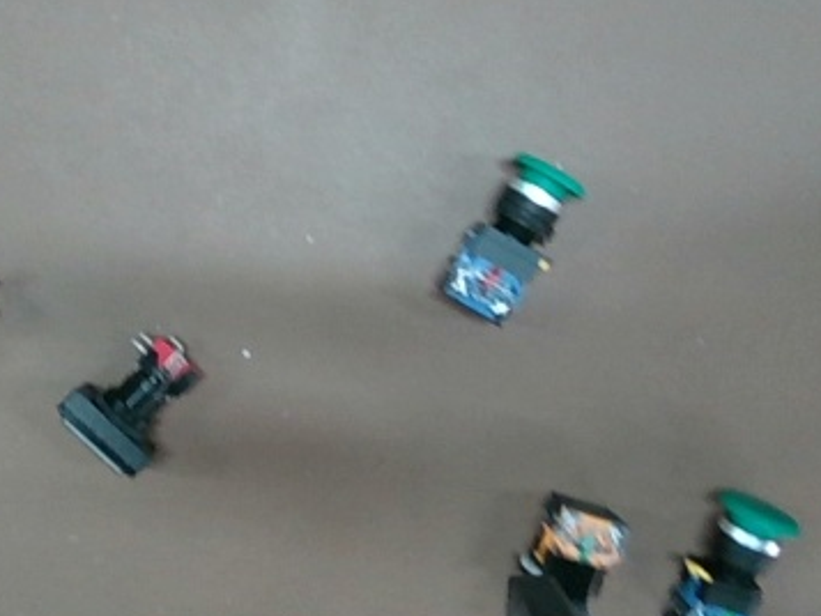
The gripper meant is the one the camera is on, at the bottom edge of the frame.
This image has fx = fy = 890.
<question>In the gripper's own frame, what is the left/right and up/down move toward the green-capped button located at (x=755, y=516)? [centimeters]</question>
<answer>23.4 cm right; 8.5 cm down</answer>
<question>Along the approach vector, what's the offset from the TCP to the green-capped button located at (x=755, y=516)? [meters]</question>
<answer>roughly 0.259 m</answer>
